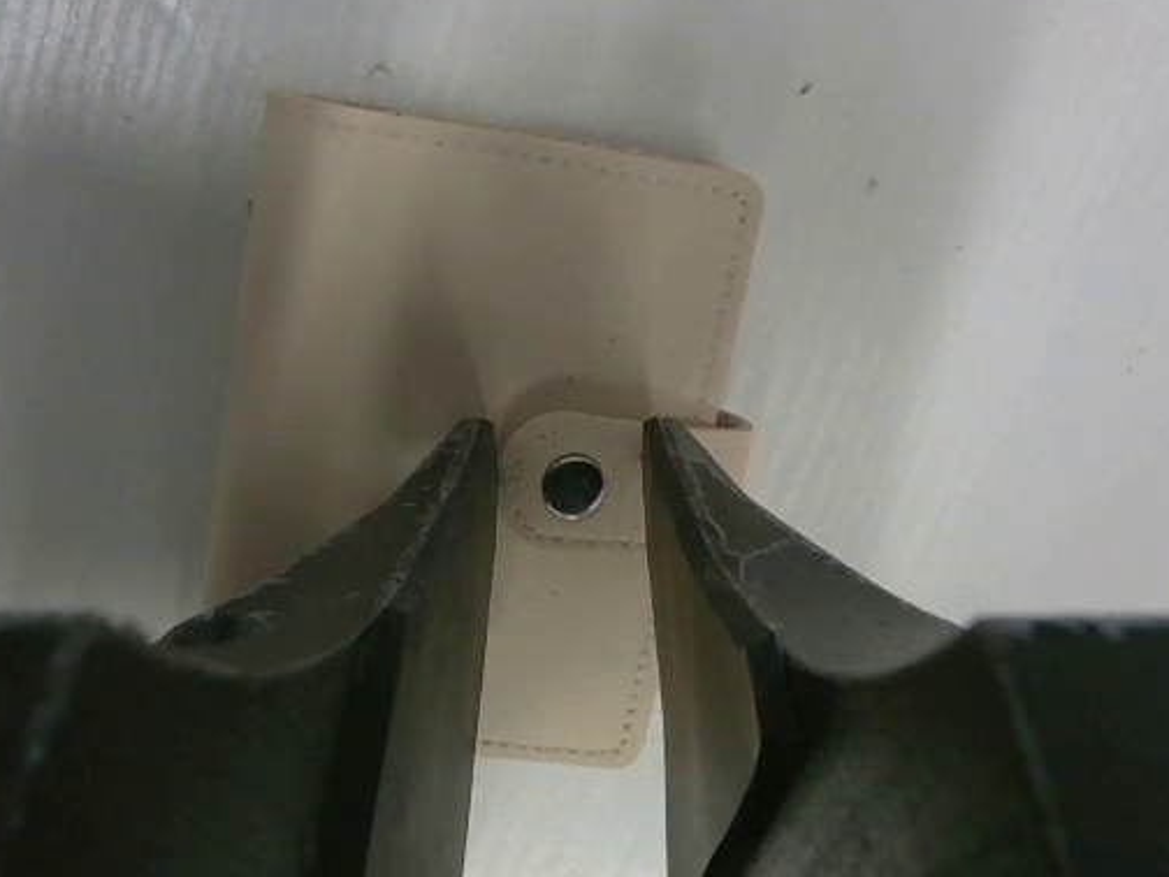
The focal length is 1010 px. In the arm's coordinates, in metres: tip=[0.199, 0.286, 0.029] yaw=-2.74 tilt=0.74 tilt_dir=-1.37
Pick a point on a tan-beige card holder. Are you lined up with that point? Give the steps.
Tan-beige card holder: at (497, 272)
Spot straight below the gripper: (561, 428)
Offset right in the picture ≈ -0.010 m
Offset up in the picture ≈ 0.024 m
Picture right, in the arm's axes = (cos(yaw), sin(yaw)) = (cos(-2.74), sin(-2.74)) = (-0.920, -0.391)
Picture up, in the arm's axes = (-sin(yaw), cos(yaw)) = (0.391, -0.920)
Move = offset right * picture right + offset up * picture up = -0.010 * (-0.920, -0.391) + 0.024 * (0.391, -0.920) = (0.019, -0.018) m
New position = tip + move = (0.199, 0.286) + (0.019, -0.018) = (0.218, 0.268) m
Length of the move = sqrt(0.019^2 + (-0.018)^2) = 0.026 m
Lined up (within 0.02 m)? 0.026 >= 0.02, so no
